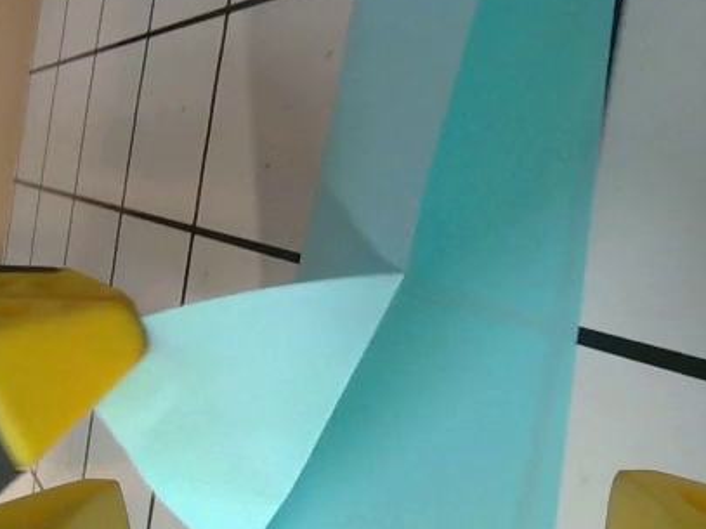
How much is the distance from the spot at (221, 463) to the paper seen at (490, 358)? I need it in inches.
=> 3.0
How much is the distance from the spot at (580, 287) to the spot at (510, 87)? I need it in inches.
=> 2.1
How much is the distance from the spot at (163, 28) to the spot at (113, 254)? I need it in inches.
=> 5.1
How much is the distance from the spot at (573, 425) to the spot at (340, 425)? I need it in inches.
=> 3.3
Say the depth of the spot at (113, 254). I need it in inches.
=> 15.6
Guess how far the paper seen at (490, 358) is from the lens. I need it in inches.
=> 6.7
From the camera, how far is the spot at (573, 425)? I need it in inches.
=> 5.9
